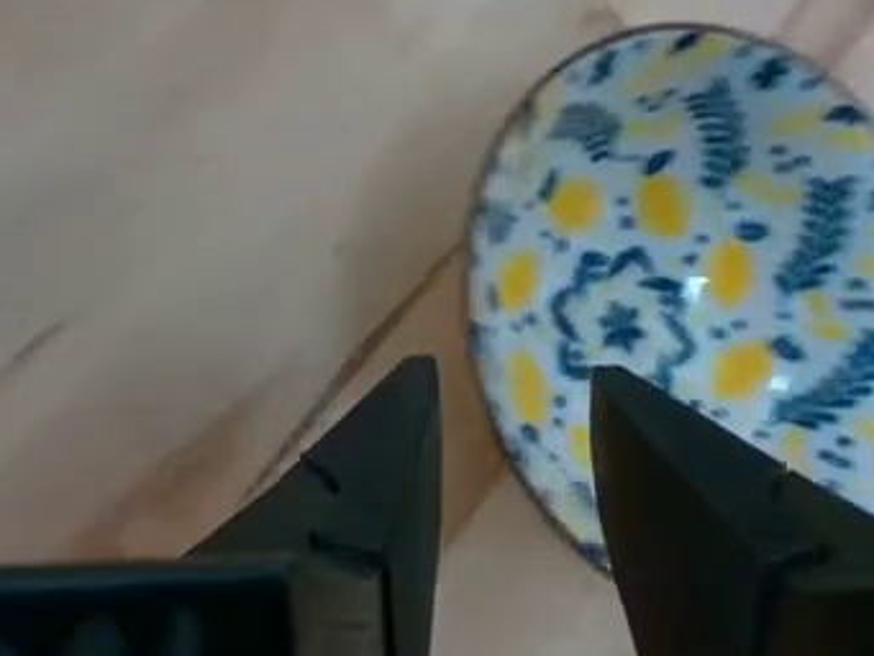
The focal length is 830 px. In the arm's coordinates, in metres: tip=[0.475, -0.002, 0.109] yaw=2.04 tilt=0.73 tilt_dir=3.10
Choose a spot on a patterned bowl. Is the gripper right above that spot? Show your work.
Patterned bowl: at (708, 247)
Going straight down, the gripper lands at: (342, 435)
Offset right in the picture ≈ 0.090 m
Offset up in the picture ≈ 0.049 m
Picture right, in the arm's axes = (cos(yaw), sin(yaw)) = (cos(2.04), sin(2.04)) = (-0.452, 0.892)
Picture up, in the arm's axes = (-sin(yaw), cos(yaw)) = (-0.892, -0.452)
Move = offset right · picture right + offset up · picture up = 0.090 · (-0.452, 0.892) + 0.049 · (-0.892, -0.452) = (-0.084, 0.058) m
Target = tip + move = (0.475, -0.002) + (-0.084, 0.058) = (0.391, 0.056) m
Distance to move = √((-0.084)² + 0.058²) = 0.102 m
Lined up (within 0.02 m)? 0.102 ≥ 0.02, so no
